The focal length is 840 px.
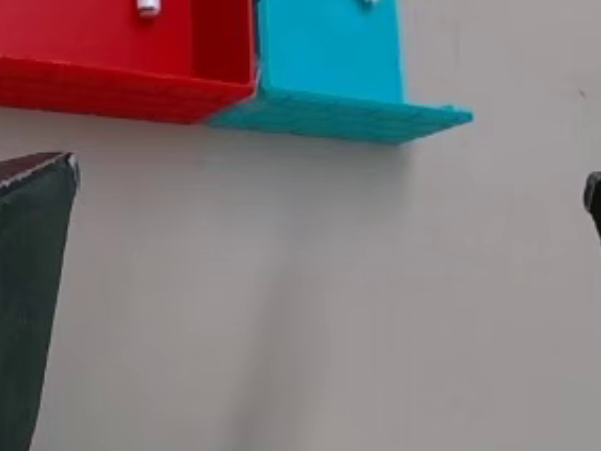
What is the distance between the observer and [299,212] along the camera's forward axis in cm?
24.3

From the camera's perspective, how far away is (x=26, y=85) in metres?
0.186

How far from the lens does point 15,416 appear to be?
0.081m

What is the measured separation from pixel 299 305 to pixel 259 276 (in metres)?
0.015

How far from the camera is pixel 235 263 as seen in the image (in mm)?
229

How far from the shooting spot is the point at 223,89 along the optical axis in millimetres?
199

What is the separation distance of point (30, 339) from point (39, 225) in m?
0.012

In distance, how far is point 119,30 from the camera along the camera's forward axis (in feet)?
0.713

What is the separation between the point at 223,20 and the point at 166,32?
1.9cm

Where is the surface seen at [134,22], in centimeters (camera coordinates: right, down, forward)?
(-4.5, -5.5, 22.0)

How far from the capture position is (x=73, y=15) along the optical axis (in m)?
0.211

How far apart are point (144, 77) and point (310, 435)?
109mm

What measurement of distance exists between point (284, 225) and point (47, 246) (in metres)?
0.148

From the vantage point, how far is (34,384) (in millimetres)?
89

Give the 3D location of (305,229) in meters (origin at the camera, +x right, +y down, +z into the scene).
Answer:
(0.001, 0.001, 0.243)

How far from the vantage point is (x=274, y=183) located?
0.240 metres

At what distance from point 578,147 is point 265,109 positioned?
0.513ft

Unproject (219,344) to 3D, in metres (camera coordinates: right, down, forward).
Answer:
(-0.021, 0.031, 0.223)
